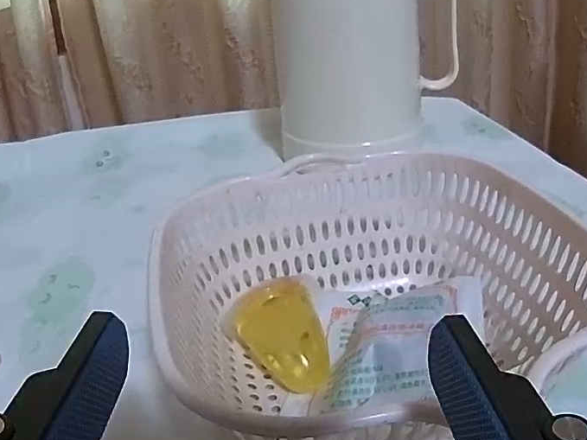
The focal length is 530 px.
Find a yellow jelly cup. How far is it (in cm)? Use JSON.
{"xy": [283, 347], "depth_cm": 21.8}
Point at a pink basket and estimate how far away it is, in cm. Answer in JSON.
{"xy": [533, 234], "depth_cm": 21.1}
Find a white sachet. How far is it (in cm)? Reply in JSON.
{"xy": [386, 338], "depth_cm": 20.7}
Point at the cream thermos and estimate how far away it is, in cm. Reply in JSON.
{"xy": [347, 26], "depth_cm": 38.3}
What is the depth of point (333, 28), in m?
0.386
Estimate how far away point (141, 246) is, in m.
0.355
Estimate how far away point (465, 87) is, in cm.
105.8
